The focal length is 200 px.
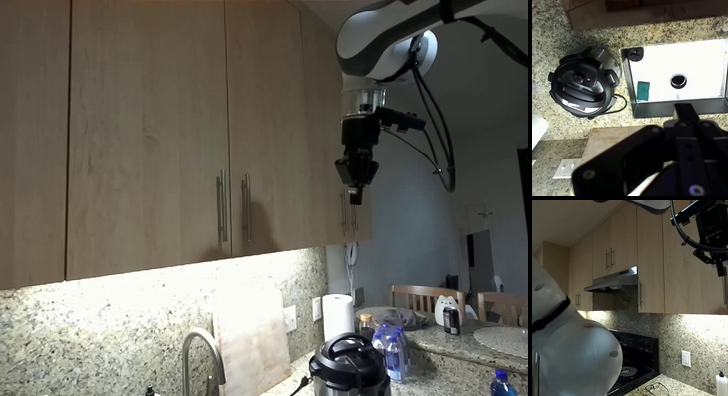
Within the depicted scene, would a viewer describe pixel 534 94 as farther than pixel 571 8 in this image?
Yes

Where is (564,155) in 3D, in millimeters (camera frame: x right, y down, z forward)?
(-350, 310, 1107)

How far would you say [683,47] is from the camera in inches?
39.52

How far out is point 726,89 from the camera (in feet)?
3.48

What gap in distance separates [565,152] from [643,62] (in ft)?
2.14

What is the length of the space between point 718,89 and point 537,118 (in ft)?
3.28

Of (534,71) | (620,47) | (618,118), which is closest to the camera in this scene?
(620,47)

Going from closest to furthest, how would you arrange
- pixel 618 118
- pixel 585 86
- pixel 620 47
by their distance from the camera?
pixel 585 86, pixel 620 47, pixel 618 118

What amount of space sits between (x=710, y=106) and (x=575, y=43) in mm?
755

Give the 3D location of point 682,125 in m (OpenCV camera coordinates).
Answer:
(0.034, 0.018, 0.125)

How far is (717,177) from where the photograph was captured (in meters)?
0.08

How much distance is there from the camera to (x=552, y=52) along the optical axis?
0.93m

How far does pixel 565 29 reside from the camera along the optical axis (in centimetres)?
86.9

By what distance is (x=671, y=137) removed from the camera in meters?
0.12

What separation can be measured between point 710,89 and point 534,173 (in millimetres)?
1028

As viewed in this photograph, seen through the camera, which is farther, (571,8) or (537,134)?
(537,134)

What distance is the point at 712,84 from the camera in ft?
3.57

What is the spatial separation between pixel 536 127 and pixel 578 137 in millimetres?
232

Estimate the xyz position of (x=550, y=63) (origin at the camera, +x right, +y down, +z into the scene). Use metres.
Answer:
(-0.364, -0.160, 0.964)

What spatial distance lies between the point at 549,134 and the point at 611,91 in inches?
25.61

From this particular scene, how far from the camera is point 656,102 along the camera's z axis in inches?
46.16

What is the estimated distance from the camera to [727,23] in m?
0.77

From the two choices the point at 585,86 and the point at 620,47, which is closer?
the point at 585,86
